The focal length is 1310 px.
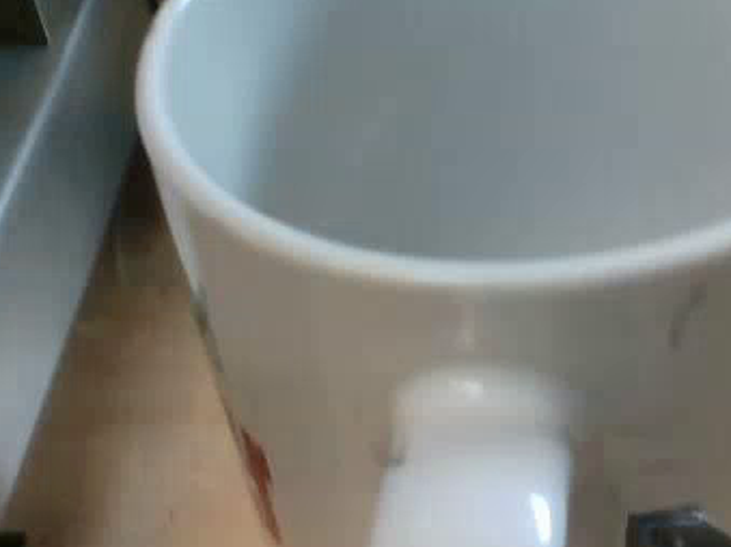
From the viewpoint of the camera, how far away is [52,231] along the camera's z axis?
0.213 meters

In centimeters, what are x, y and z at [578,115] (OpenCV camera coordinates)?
(3.0, -2.2, 18.9)

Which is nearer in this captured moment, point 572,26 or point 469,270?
point 469,270

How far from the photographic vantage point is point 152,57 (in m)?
0.143

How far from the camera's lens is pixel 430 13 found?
0.179m

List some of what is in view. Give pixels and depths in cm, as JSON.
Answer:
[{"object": "white mug", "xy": [518, 106], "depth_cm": 19.0}]

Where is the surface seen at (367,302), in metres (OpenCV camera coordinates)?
(0.000, 0.003, 0.118)

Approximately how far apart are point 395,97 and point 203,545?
79 mm

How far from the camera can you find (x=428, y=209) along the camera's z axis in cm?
20.0

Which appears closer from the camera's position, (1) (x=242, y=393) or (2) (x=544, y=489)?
(2) (x=544, y=489)

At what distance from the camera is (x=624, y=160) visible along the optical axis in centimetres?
18.9

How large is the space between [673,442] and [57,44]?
140 millimetres

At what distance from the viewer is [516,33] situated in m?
0.182

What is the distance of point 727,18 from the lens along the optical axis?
16.7cm

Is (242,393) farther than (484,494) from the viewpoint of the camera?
Yes

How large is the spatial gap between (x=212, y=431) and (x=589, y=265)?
0.126 meters

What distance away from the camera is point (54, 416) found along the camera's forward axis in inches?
9.23
